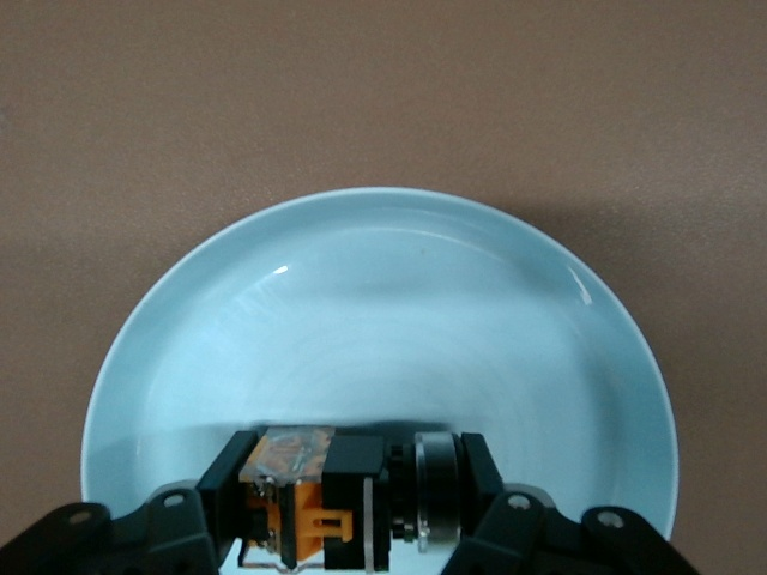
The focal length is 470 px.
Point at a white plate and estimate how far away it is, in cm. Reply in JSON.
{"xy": [372, 304], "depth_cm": 15.1}
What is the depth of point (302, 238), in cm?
14.6
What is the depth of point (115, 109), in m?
0.149
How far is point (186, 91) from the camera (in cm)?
14.9
